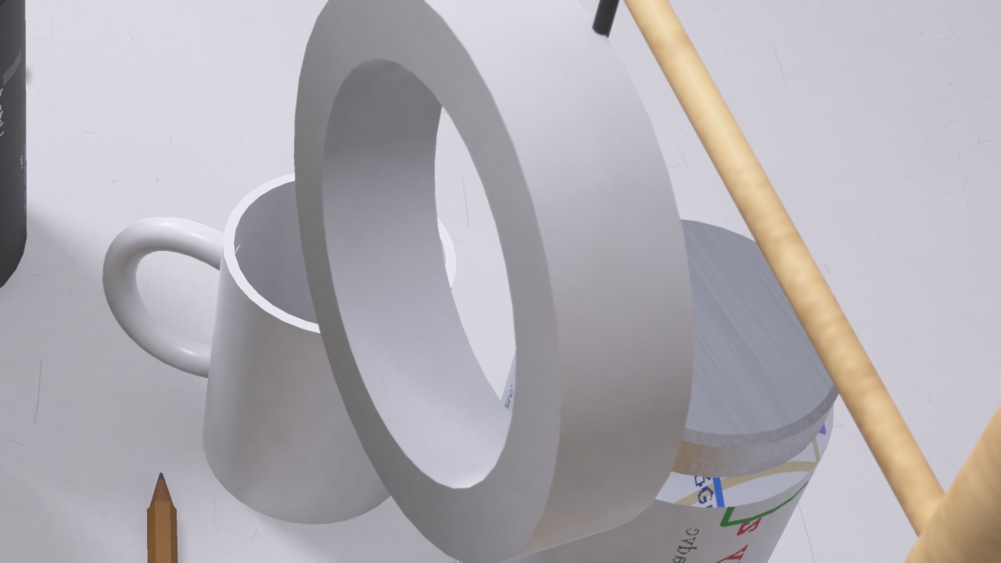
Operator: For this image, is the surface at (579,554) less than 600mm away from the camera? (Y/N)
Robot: Y.
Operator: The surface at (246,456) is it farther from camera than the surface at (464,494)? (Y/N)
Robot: Y.
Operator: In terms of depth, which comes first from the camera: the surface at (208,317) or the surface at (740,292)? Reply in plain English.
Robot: Should be the surface at (740,292).
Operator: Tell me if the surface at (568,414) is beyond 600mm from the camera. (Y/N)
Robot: N.
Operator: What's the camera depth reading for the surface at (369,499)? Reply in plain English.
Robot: It's roughly 522mm from the lens.
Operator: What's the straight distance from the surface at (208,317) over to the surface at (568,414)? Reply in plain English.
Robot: Around 326mm.
